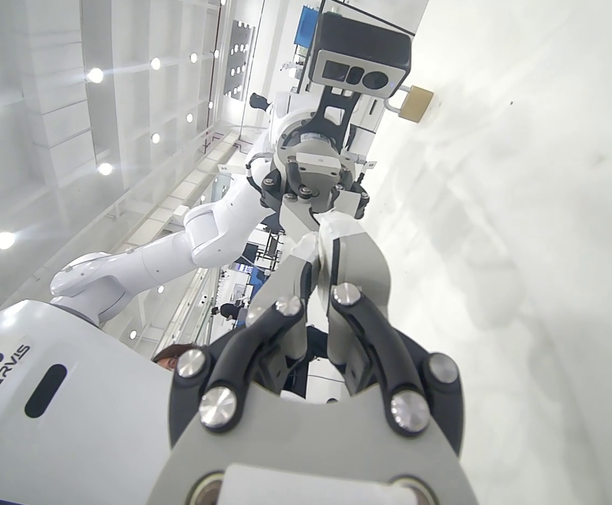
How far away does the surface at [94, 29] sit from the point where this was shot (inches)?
109.2 inches
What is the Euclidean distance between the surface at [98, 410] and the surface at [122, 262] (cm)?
23.6 centimetres
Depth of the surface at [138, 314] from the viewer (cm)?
511.9 centimetres
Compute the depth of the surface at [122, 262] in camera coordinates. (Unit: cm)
46.1 centimetres
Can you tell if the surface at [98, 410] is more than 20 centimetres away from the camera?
yes
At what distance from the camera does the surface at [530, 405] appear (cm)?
16.3 centimetres
